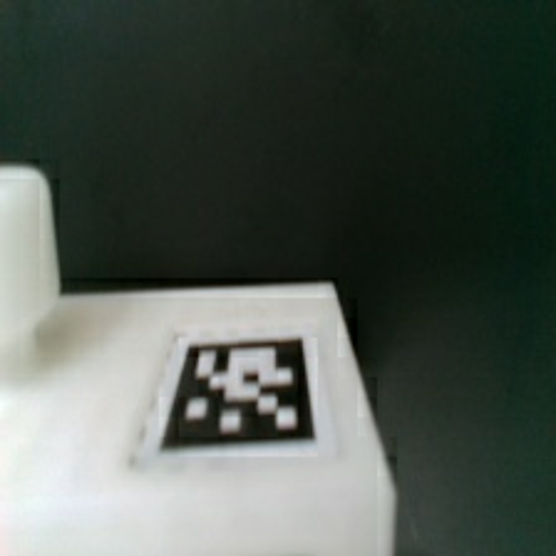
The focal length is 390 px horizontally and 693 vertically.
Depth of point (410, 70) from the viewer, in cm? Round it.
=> 8 cm
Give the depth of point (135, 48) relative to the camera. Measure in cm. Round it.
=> 8 cm
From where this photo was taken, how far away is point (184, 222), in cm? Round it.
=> 9 cm
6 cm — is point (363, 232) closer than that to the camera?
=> no
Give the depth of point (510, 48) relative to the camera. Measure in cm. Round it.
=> 8 cm
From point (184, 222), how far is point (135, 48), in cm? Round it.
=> 2 cm
